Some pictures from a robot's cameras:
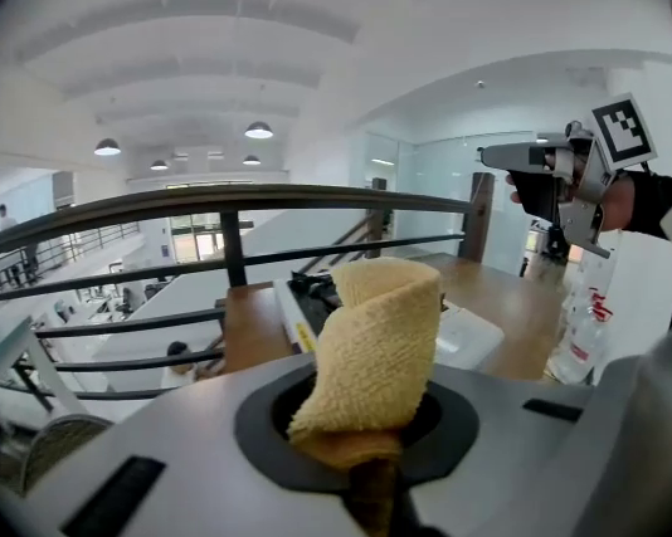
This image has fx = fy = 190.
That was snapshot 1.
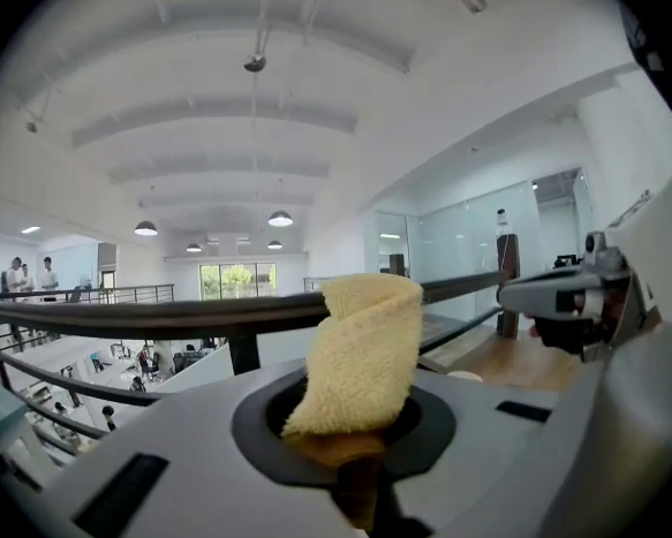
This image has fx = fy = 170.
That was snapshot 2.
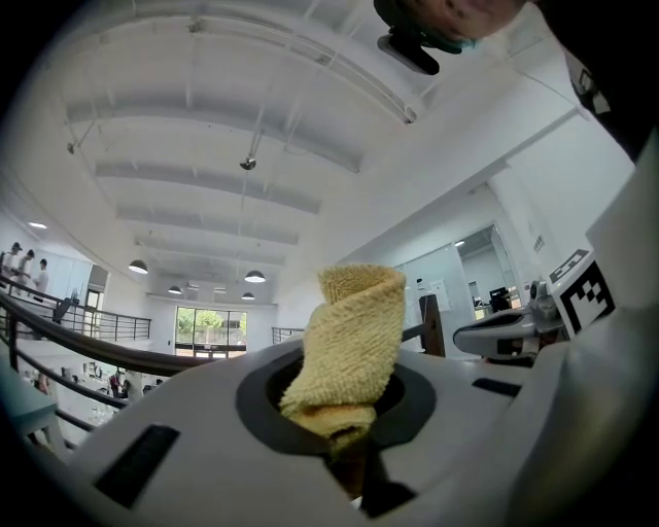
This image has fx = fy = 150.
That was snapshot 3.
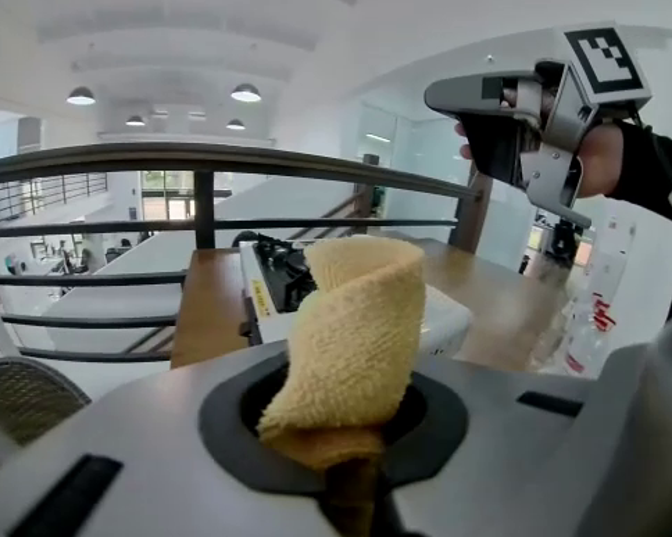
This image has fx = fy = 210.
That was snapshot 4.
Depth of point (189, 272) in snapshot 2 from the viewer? 5.07 m.
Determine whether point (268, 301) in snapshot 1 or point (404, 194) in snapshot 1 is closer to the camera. Point (268, 301) in snapshot 1.
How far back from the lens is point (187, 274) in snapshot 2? 5.03 m.
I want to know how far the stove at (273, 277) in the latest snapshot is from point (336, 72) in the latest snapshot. 3.54 m.
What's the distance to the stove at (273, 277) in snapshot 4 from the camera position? 0.28 m.
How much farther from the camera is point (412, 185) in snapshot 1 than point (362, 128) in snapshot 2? 1.45 m.
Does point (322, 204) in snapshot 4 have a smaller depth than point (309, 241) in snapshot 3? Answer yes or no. Yes.
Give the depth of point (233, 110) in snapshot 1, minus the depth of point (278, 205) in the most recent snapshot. 1.44 m.
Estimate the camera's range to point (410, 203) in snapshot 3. 1.62 m.
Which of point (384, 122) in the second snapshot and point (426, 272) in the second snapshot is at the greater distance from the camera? Point (426, 272) in the second snapshot.
